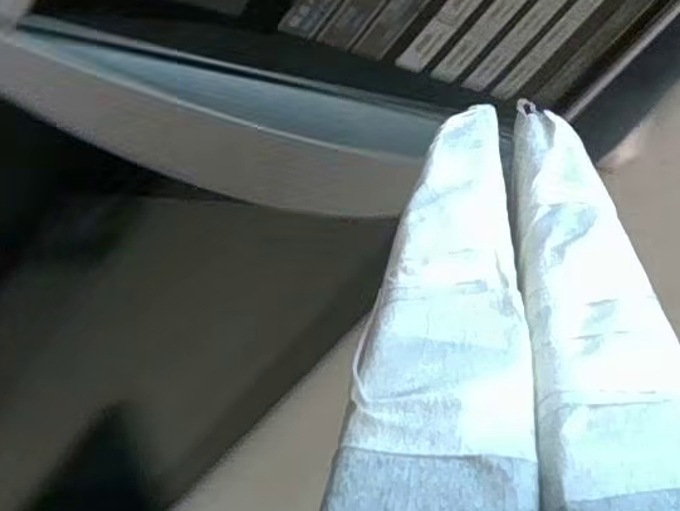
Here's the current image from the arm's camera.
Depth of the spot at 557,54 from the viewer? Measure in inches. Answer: 12.0
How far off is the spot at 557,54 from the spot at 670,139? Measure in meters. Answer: 0.090
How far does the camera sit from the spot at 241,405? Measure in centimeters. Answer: 47.0
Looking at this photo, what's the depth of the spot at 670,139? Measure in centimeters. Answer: 35.9
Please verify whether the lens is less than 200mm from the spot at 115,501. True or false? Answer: False.
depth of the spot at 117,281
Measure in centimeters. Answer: 29.0
